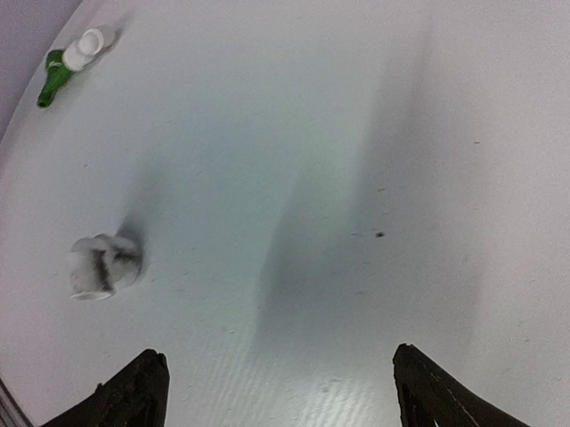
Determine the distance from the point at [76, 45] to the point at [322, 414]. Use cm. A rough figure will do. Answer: About 44 cm.
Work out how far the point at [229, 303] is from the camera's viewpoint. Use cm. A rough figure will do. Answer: It's roughly 19 cm from the lens.
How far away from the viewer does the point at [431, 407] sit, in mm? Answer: Approximately 70 mm.
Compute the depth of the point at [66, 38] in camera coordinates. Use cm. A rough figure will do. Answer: Somewhere near 39 cm.
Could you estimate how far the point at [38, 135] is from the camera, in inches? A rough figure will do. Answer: Maybe 13 in.
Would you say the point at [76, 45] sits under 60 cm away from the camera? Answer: yes
